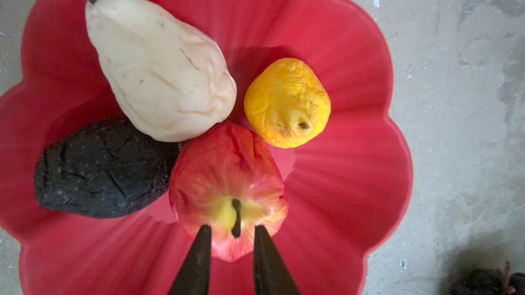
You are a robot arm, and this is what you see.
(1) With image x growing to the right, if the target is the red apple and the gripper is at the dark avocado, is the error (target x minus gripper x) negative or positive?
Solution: Positive.
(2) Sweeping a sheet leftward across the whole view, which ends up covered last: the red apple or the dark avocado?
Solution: The dark avocado.
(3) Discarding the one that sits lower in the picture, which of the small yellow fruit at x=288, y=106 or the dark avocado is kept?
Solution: The small yellow fruit.
